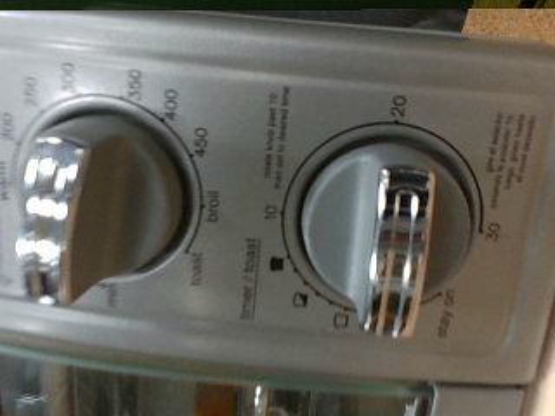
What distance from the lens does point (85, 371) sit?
0.438 ft

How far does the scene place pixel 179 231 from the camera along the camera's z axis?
11.8cm

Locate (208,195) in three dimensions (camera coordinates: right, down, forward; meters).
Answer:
(-0.017, -0.003, 0.115)

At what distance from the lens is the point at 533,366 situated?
0.127 metres

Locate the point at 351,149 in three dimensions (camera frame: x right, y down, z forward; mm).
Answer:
(14, -12, 112)

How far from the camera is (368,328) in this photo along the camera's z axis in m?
0.103

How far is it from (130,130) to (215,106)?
0.018 m

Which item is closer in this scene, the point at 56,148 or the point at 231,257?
the point at 56,148

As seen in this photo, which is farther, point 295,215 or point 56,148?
point 295,215

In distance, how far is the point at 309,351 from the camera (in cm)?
12.5

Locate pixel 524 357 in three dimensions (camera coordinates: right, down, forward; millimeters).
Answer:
(56, 35, 126)

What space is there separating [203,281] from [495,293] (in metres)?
0.066

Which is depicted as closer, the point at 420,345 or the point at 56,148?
the point at 56,148

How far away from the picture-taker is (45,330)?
12.9 centimetres

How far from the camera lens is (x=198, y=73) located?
0.109 meters

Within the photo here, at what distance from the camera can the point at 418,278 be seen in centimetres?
9.8

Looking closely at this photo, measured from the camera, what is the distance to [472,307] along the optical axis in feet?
0.399

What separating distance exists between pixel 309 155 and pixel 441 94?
29mm

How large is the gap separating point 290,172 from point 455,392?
0.068 meters
